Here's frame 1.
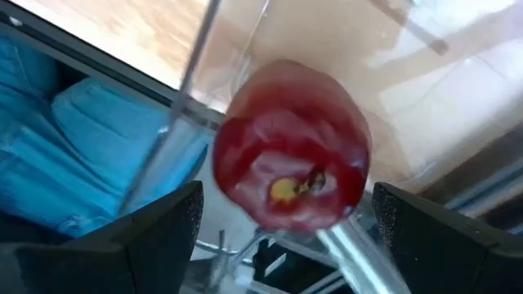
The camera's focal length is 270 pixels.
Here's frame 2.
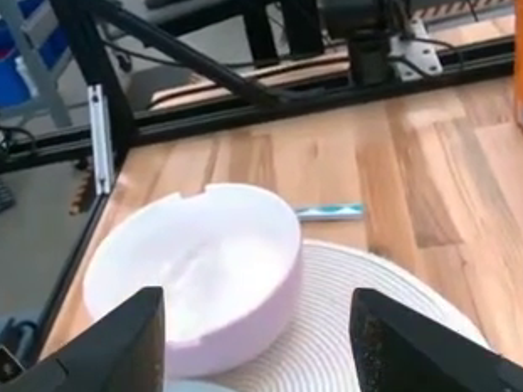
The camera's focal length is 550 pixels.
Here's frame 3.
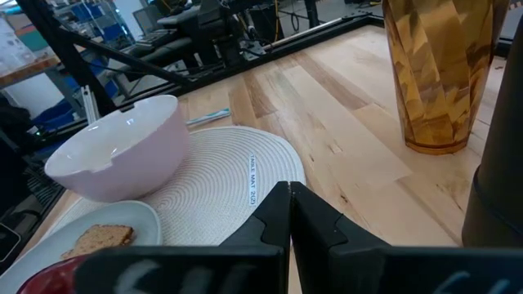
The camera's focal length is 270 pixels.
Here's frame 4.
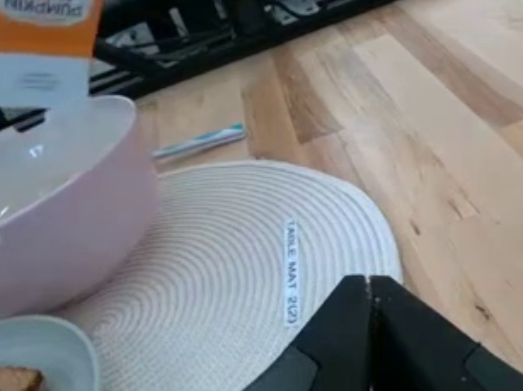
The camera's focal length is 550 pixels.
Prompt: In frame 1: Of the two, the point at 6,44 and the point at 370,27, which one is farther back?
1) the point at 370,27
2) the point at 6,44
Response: 2

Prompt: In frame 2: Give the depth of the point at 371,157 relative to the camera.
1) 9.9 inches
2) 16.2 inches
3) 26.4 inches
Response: 3

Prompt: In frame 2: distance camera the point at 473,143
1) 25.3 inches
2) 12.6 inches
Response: 1

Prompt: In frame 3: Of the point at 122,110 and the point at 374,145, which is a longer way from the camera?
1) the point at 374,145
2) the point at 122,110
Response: 2

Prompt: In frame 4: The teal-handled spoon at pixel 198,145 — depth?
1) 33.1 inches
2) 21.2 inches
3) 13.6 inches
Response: 2

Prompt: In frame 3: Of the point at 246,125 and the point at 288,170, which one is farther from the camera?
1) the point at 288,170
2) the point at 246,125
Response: 2

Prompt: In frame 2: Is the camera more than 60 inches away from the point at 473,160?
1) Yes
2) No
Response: 2

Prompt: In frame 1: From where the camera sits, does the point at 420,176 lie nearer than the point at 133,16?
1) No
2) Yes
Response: 1

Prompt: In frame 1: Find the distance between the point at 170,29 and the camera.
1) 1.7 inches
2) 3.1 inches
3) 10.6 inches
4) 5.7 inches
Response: 4

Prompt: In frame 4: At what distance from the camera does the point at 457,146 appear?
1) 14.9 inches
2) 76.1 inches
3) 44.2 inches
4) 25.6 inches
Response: 1

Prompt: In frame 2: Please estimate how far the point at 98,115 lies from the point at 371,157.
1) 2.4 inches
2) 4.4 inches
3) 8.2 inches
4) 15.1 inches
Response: 4

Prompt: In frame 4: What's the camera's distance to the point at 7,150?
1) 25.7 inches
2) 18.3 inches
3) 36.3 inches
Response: 2

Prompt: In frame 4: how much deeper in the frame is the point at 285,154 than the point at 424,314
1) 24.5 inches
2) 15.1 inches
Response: 2

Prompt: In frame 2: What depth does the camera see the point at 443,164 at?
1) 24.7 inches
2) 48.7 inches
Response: 1

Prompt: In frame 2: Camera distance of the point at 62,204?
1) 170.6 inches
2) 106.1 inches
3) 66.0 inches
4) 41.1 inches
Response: 2

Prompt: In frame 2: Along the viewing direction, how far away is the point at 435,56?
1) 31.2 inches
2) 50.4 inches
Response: 1

